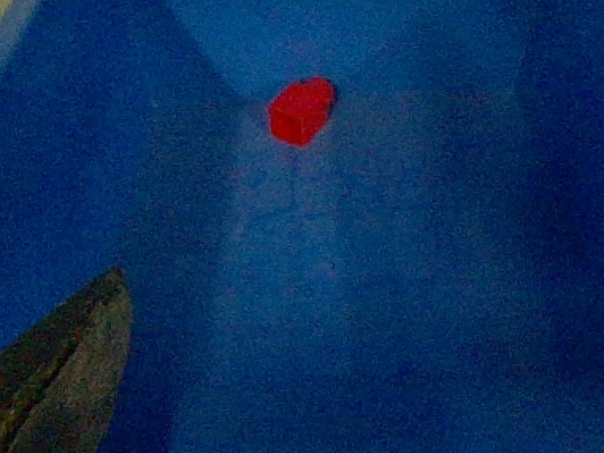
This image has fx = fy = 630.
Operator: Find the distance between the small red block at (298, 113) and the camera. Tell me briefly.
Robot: About 494 mm.
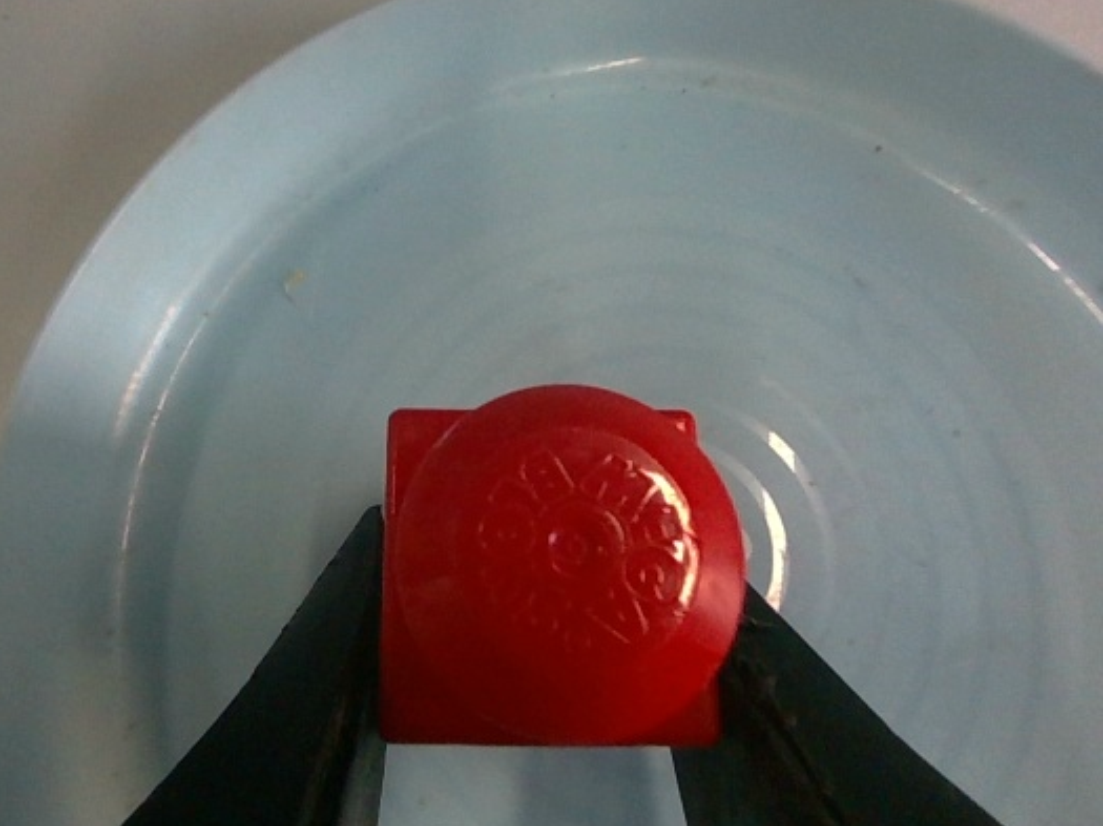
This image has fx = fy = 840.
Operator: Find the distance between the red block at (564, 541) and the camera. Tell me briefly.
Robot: About 67 mm.
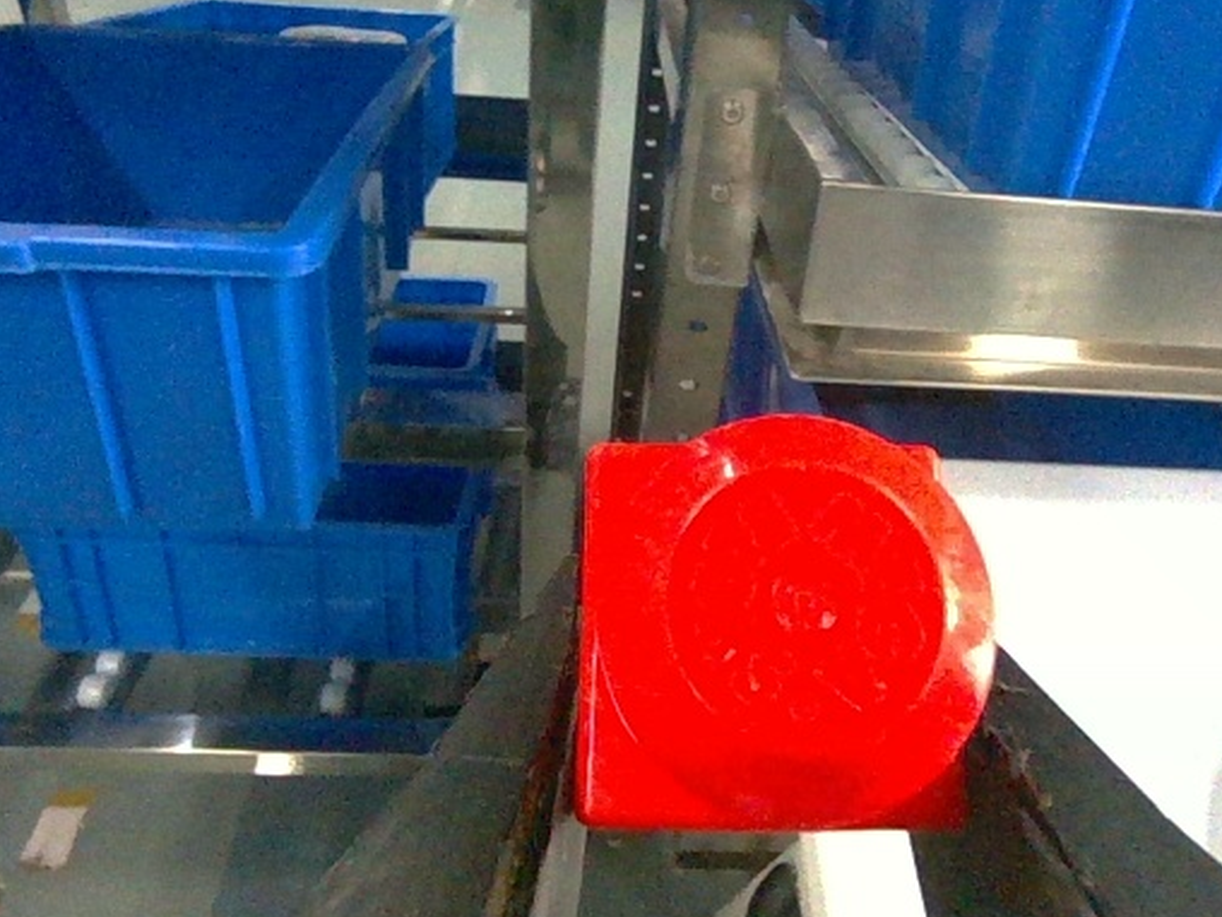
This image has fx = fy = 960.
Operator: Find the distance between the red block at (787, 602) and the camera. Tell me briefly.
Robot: About 69 mm.
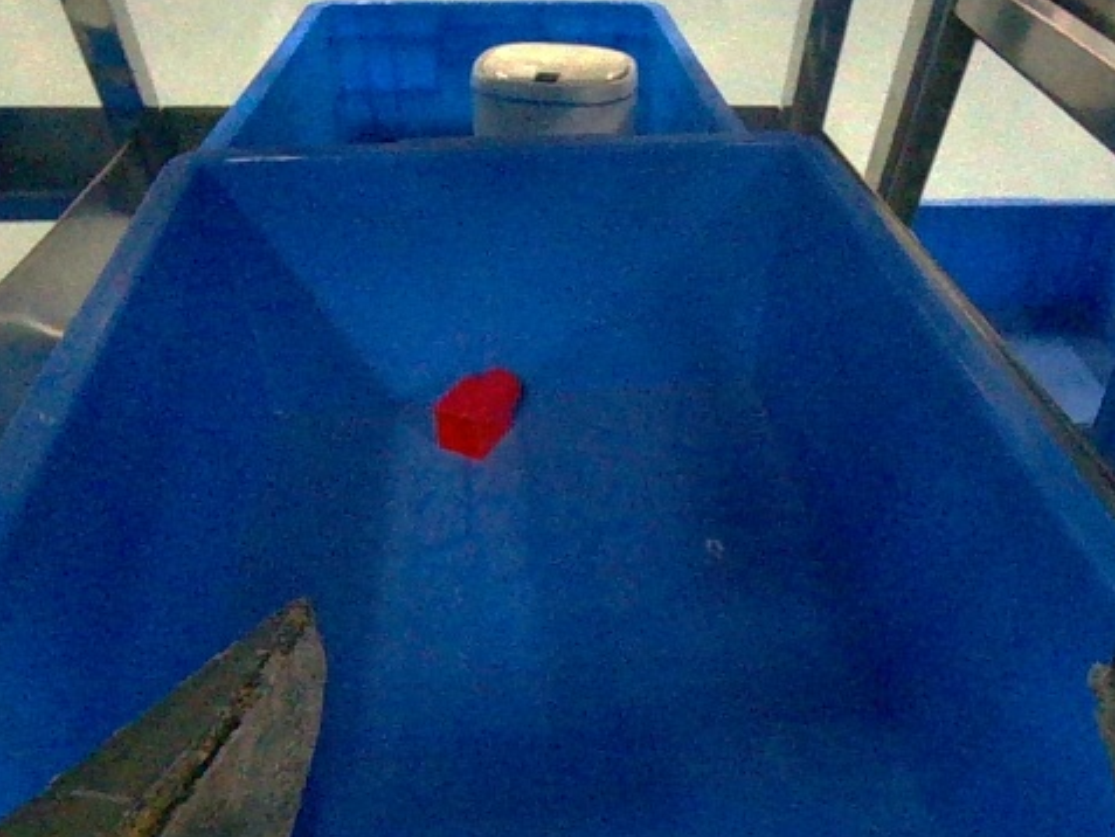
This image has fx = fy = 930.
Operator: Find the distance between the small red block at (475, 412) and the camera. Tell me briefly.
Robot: About 558 mm.
